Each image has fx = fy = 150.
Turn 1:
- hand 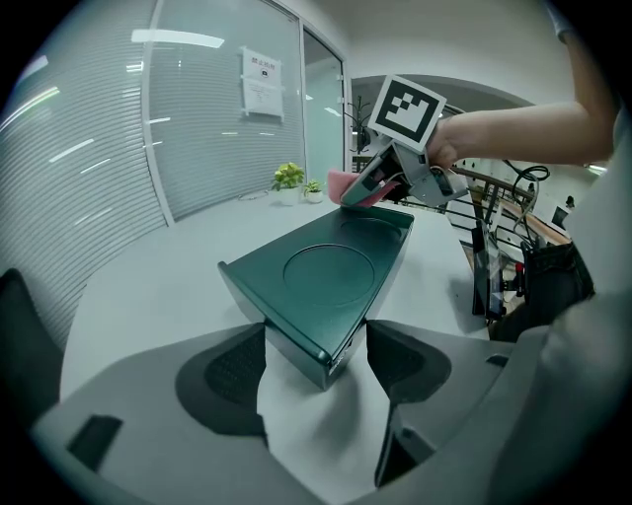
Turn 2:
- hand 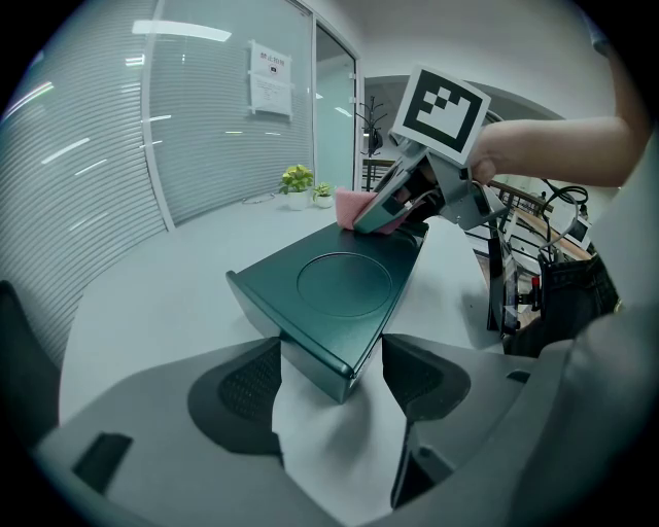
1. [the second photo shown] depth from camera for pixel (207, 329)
About 15.7 cm.
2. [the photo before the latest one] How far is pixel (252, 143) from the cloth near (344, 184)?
Around 85.5 cm, point to point.
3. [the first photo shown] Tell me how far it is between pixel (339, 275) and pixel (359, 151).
~204.9 cm
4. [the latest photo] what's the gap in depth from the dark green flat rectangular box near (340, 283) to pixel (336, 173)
140.1 cm.
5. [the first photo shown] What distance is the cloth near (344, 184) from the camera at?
Somewhere near 22.1 cm.
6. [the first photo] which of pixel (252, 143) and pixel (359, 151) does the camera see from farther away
It's pixel (359, 151).
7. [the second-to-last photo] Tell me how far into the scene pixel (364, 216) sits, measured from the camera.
Approximately 23.5 cm.
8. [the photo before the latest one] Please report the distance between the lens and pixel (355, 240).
Depth: 13.6 cm.
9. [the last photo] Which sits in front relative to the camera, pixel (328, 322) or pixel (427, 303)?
pixel (328, 322)
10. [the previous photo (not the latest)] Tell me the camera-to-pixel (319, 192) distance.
Looks like 52.9 cm.
